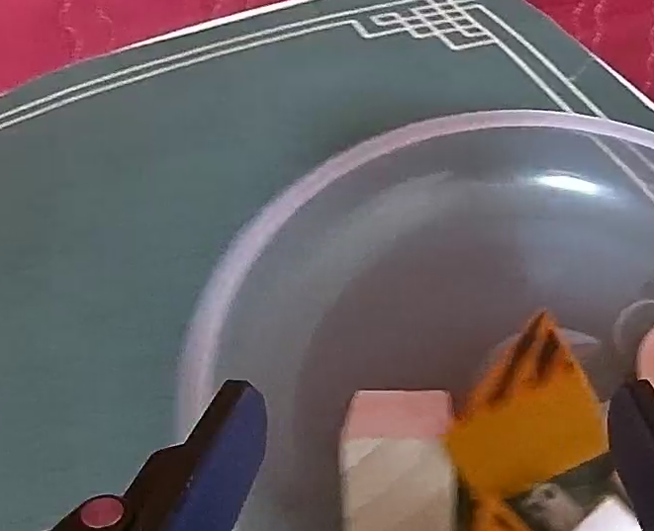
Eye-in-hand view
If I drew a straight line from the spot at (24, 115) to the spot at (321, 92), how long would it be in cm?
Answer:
18.4
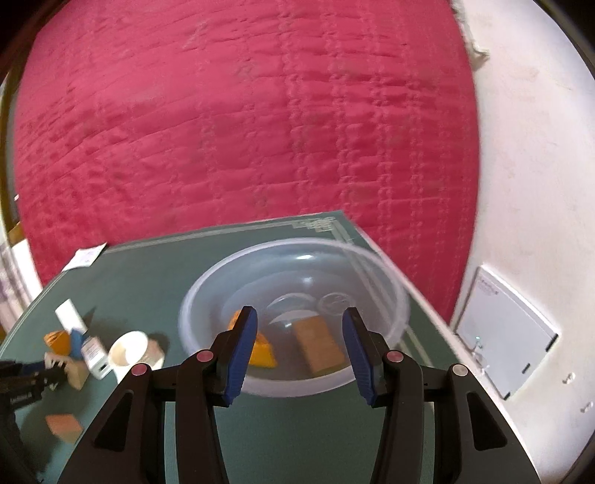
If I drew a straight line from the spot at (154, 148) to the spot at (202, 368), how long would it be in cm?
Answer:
53.7
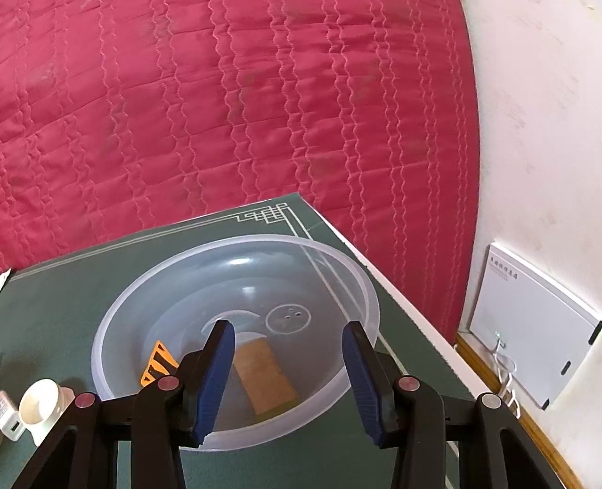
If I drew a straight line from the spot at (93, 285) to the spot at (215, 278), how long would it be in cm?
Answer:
20.1
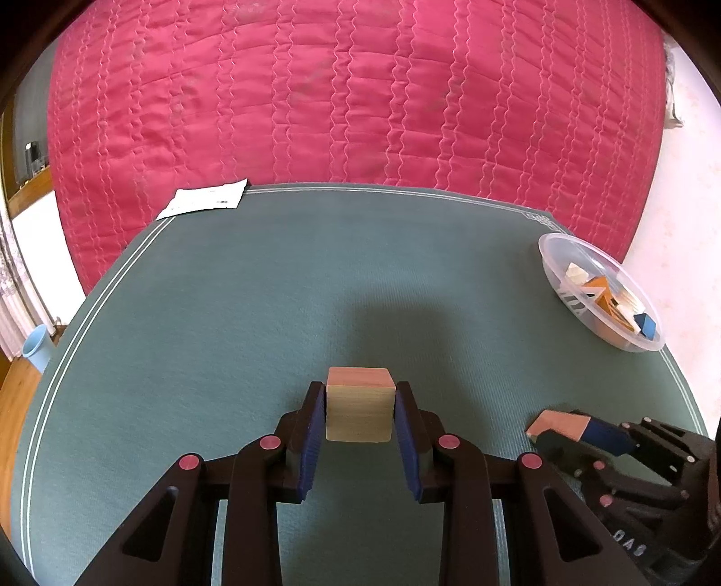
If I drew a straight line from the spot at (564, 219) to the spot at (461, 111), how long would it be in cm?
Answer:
38.1
